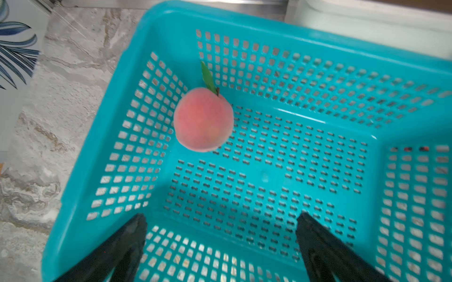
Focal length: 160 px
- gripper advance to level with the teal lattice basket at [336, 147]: 125 millimeters
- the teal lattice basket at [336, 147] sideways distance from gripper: 159 millimeters to the right
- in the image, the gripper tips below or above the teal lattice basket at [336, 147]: below
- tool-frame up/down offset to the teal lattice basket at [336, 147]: 27 millimeters down
